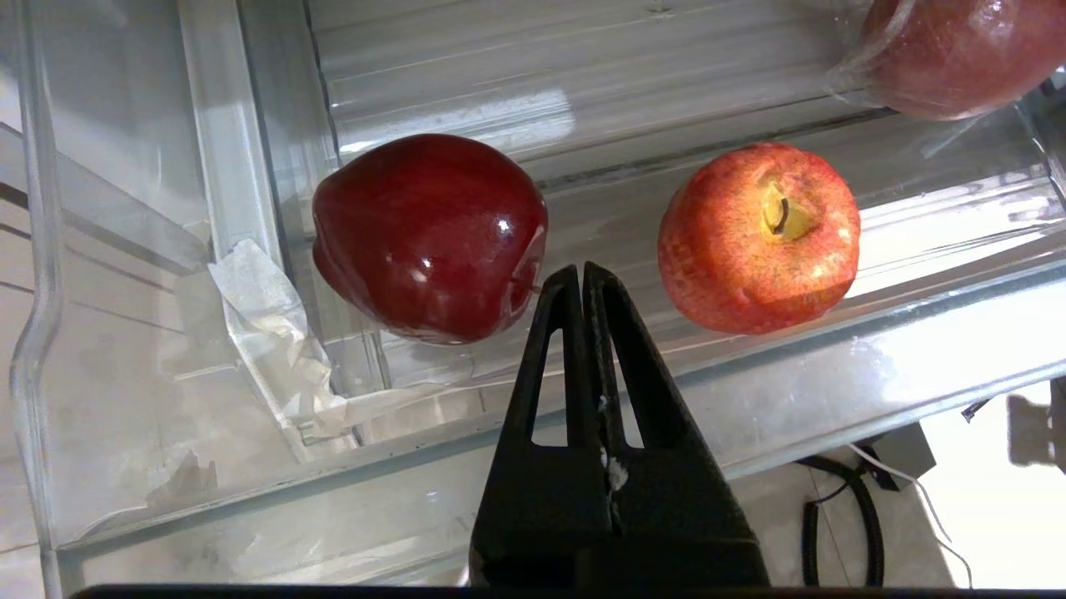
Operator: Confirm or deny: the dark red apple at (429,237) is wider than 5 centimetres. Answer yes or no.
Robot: yes
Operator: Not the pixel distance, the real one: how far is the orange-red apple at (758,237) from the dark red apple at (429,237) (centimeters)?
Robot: 11.4 centimetres
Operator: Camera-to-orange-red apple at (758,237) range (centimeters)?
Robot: 19.0 centimetres
